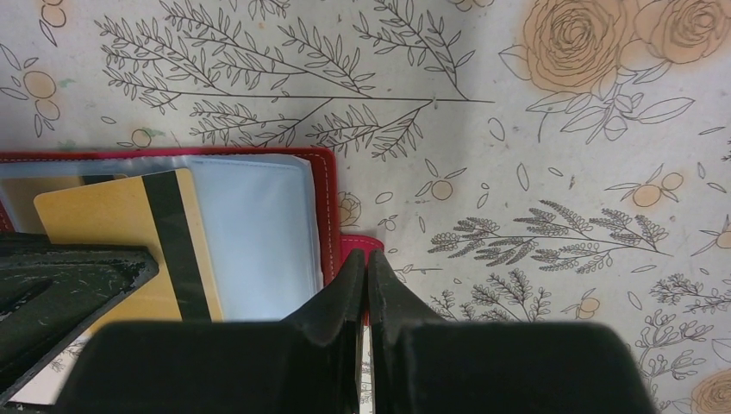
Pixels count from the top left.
Query: Of the two, the spot at (563,48) and the spot at (59,358), which is closest to the camera?
Result: The spot at (563,48)
Query: Quick one: depth of the spot at (183,137)? Use m.
Result: 0.159 m
Query: 0.3 m: is the spot at (279,251) farther than that from the camera? Yes or no?
Result: No
Query: In this image, is the spot at (649,34) over 0.3 m away from the camera? Yes or no?
Result: No
Query: Estimate how far the spot at (171,145) lies from the spot at (649,34) in the physical scene. Use m.
Result: 0.194 m
Query: What distance separates the spot at (171,145) from the camera? Use m.
Result: 0.160 m
Query: Tell me the distance between the camera and the spot at (498,290). Use m.
Result: 0.185 m
